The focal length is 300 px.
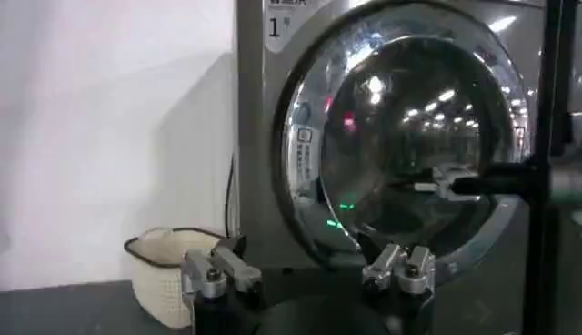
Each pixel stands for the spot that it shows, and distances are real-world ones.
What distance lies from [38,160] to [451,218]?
1577 millimetres

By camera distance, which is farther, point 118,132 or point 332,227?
point 118,132

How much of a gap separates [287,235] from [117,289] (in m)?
1.04

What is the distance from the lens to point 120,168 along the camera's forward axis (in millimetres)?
1313

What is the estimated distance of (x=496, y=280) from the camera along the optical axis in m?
0.70

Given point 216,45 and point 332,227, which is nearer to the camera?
point 332,227

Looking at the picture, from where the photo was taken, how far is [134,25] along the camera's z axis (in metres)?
1.30

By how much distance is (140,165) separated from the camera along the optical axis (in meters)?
1.32

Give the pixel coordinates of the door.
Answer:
(409, 137)

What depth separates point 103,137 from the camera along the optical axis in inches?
51.27

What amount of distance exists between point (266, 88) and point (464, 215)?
50.0 centimetres

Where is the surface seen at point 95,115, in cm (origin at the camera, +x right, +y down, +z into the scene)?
(-84.0, -22.9, 129.6)

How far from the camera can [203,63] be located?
1324mm

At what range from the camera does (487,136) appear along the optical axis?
62.9cm

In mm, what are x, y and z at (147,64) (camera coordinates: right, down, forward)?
(-618, -453, 1306)

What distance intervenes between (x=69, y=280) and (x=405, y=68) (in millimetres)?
1561

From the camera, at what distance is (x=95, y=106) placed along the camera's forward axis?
129.5 cm
